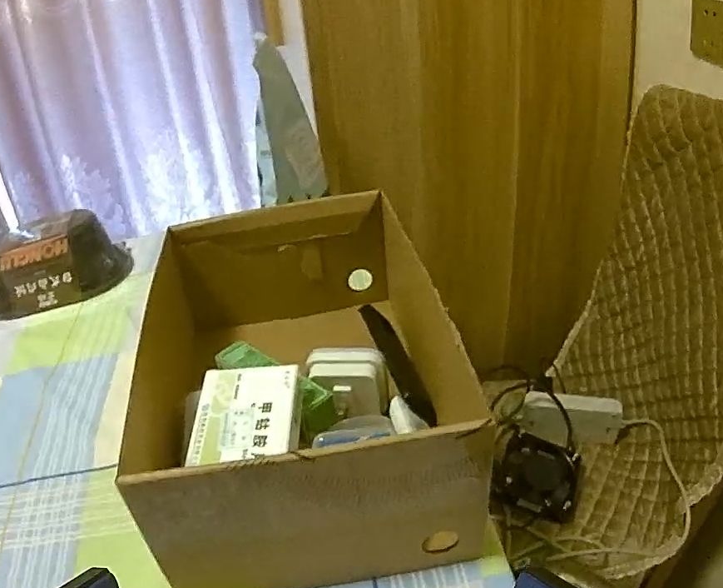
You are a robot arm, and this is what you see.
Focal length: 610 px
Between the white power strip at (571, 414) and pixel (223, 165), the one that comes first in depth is the white power strip at (571, 414).
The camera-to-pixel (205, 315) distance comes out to 63.8 cm.
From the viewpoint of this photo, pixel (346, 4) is 77.4 cm away.
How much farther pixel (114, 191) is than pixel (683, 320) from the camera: 92.7 cm.
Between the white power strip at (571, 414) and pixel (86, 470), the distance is 67.8 cm.
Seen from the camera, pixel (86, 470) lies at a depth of 49.0 cm.
